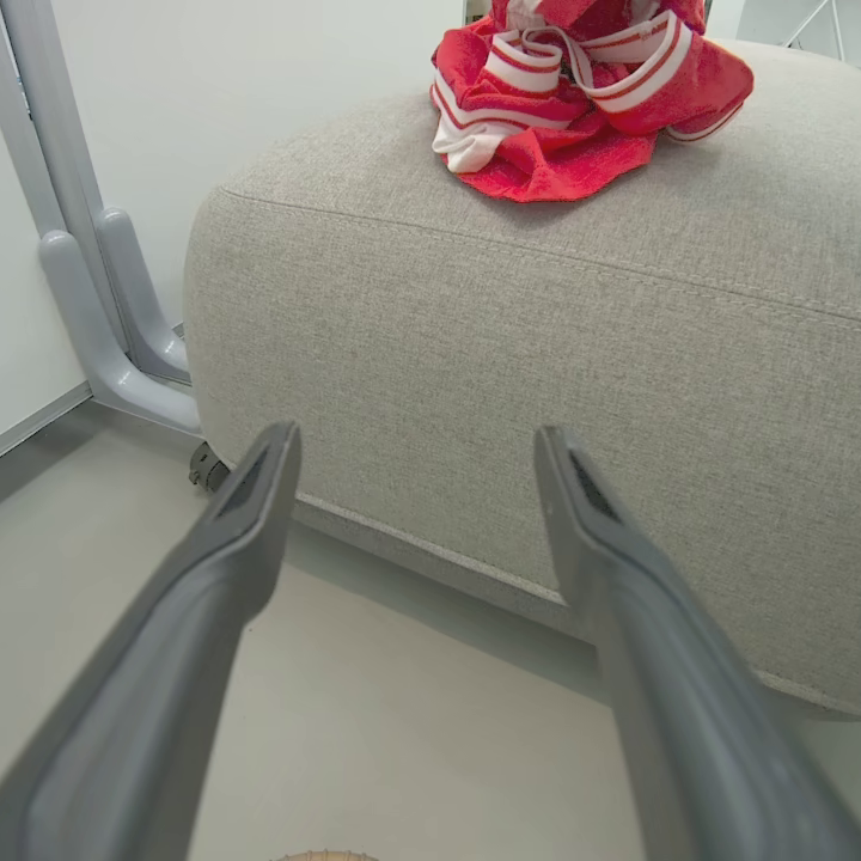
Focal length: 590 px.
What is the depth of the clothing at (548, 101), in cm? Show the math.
True size ≈ 17.2 cm
Edge pixels: (432, 101), (744, 101)
Size in pixels = 744 - 432 = 312 px
Distance = focal length × true size / size in pixels = 590 × 17.2 / 312 = 32.5 cm
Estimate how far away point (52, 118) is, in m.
0.519
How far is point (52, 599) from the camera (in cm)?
49.6
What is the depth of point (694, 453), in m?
0.283
